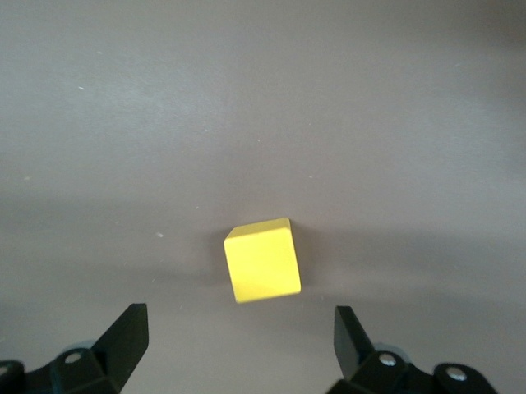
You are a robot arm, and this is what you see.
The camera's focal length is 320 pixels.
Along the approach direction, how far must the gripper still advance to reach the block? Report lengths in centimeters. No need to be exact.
Around 7 centimetres.
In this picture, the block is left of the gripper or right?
Right.
